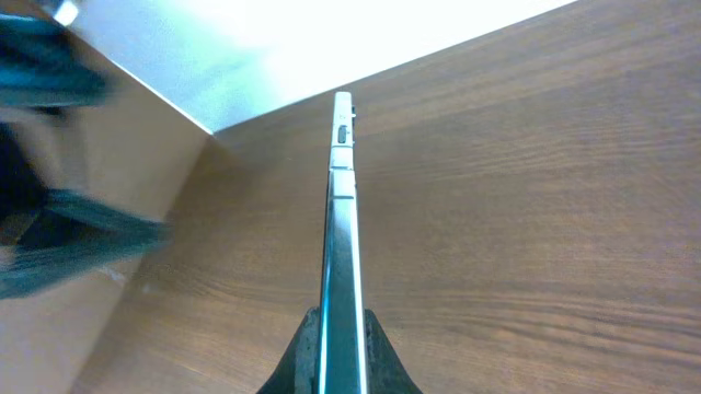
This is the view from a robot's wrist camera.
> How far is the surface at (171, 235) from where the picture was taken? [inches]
29.6 inches.
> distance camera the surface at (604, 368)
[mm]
242 millimeters.
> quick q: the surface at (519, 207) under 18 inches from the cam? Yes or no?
Yes.
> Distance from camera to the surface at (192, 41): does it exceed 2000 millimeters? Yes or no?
No.
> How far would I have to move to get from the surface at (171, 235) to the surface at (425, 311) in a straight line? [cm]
61.1 centimeters.
